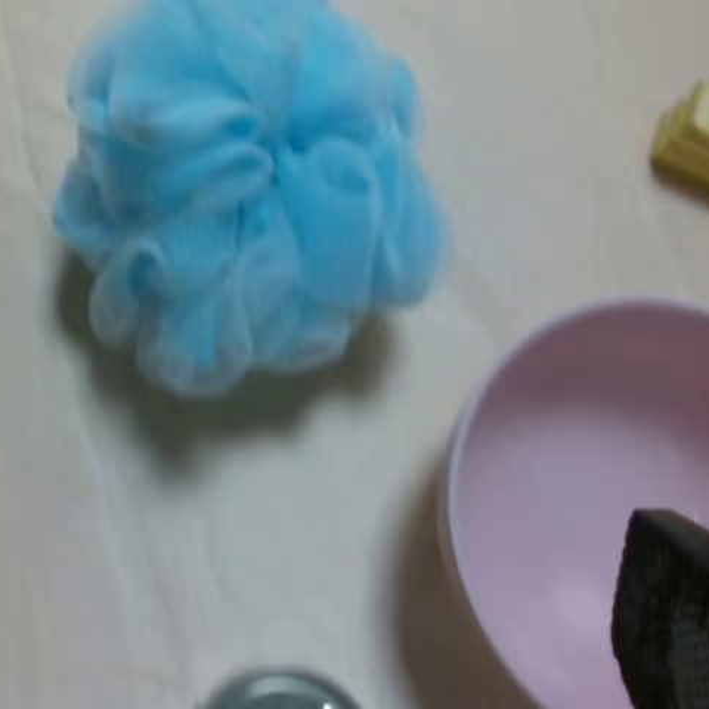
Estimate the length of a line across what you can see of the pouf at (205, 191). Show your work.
True size: about 12.3 cm
Endpoints: (55, 220), (416, 151)
Size in pixels = sqrt((416 - 55)^2 + (220 - 151)^2) = 368 px
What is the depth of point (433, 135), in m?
0.392
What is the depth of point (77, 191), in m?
0.295
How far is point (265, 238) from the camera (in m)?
0.277
